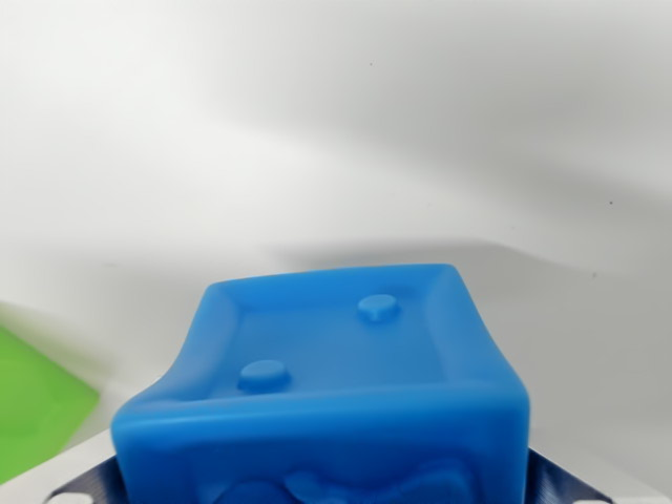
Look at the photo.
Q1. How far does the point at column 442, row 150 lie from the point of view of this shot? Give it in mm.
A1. 137

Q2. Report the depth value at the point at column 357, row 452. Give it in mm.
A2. 73

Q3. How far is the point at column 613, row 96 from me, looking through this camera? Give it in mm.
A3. 133

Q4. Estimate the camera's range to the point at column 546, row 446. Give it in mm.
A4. 88

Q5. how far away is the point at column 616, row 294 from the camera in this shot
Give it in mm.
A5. 149

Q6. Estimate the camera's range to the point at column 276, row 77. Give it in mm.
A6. 132

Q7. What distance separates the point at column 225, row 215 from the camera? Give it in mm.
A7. 142

